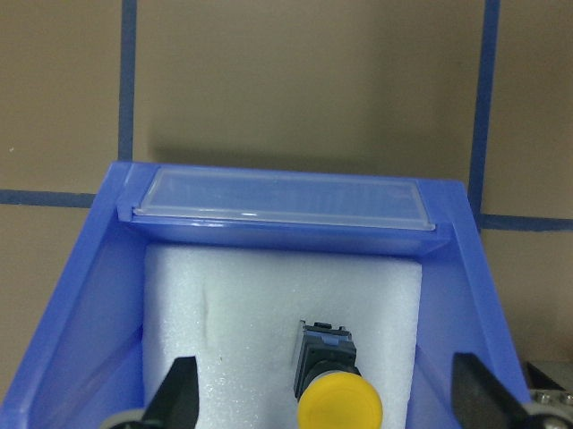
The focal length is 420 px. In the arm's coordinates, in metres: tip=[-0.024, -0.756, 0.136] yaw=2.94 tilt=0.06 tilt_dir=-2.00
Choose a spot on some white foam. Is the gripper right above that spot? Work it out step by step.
White foam: at (269, 296)
Going straight down, the gripper lands at: (308, 300)
Offset right in the image ≈ -0.024 m
Offset up in the image ≈ 0.003 m
Image right, in the arm's axes = (cos(yaw), sin(yaw)) = (cos(2.94), sin(2.94)) = (-0.980, 0.200)
Image up, in the arm's axes = (-sin(yaw), cos(yaw)) = (-0.200, -0.980)
Move = offset right × image right + offset up × image up = -0.024 × (-0.980, 0.200) + 0.003 × (-0.200, -0.980) = (0.023, -0.008) m
Goal = tip + move = (-0.024, -0.756) + (0.023, -0.008) = (-0.001, -0.764) m
Length of the move = √(0.023² + (-0.008)²) = 0.024 m
Lined up (within 0.02 m)? 0.024 ≥ 0.02, so no
